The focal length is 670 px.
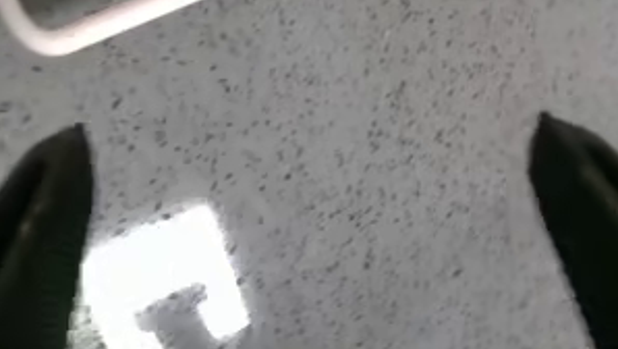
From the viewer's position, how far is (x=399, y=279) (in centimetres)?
35.8

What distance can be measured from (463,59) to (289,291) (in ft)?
0.492

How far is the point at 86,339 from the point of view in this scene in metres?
0.285

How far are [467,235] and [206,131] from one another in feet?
0.534

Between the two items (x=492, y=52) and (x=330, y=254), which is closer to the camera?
(x=330, y=254)

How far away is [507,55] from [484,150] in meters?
0.052

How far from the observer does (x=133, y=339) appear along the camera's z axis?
0.968ft

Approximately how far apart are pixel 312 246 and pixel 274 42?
100 mm

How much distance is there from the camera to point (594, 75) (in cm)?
40.0

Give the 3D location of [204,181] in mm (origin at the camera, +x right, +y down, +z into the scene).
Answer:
(-47, 3, 299)

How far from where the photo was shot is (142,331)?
0.297 m

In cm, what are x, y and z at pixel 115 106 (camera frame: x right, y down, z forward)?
(-8.1, -2.8, 27.5)

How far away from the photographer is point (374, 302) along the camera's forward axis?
0.353 meters

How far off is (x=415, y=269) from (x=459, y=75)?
104 mm

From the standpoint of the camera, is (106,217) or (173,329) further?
(173,329)

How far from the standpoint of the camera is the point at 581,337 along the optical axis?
432 mm

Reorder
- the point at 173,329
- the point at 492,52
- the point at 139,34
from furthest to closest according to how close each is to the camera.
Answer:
the point at 492,52, the point at 173,329, the point at 139,34

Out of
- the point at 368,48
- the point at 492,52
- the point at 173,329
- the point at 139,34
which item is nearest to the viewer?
the point at 139,34

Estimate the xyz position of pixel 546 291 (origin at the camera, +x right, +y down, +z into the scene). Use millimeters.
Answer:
(141, 70, 410)

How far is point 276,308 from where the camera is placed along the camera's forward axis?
32.6cm

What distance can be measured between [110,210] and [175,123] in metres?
0.046

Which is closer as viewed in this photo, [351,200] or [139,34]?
[139,34]

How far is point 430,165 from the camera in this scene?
355mm
